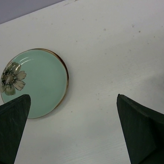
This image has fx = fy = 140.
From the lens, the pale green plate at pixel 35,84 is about 0.42 metres away.
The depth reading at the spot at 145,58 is 0.43 metres.
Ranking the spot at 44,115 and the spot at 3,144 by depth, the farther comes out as the spot at 44,115.
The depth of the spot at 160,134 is 0.07 metres.
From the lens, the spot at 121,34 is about 0.45 metres away.
